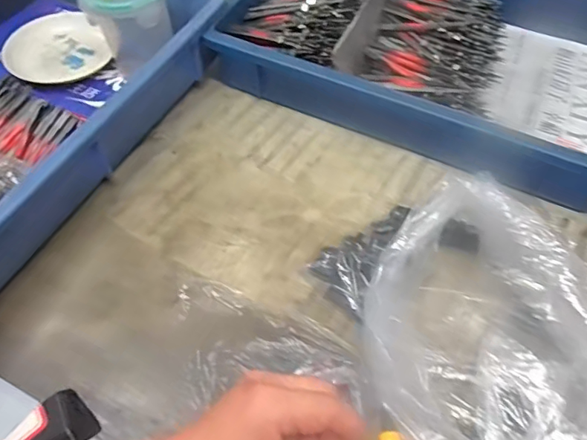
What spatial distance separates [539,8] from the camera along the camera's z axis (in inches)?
23.11

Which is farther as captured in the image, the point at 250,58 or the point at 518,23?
the point at 518,23

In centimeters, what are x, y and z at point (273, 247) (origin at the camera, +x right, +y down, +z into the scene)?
(-1.7, 2.2, 43.3)

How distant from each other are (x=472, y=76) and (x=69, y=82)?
1.399ft

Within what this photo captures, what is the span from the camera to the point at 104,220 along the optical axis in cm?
43.6

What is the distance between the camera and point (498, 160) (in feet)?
1.662

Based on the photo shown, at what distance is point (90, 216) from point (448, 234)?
32.2 cm

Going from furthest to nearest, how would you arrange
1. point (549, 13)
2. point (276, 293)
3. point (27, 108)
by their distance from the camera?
point (549, 13) > point (27, 108) > point (276, 293)

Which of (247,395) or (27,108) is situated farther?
(27,108)

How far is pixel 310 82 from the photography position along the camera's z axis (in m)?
0.508

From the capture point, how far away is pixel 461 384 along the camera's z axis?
0.364m

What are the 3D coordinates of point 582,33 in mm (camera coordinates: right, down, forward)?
(359, -233, 577)

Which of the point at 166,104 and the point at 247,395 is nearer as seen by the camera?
the point at 247,395

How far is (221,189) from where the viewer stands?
1.533 feet

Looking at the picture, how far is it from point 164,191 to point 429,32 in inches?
12.42

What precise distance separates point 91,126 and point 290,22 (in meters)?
0.216

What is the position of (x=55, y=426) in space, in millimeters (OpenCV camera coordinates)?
(-120, 103, 264)

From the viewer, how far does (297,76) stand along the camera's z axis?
49.9 cm

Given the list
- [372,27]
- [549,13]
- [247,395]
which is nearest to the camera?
[247,395]

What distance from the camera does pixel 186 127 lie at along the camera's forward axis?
50.9 centimetres

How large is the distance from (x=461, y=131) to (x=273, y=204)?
8.83 inches

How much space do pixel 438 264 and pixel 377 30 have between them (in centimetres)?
27.0

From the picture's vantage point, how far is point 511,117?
516mm
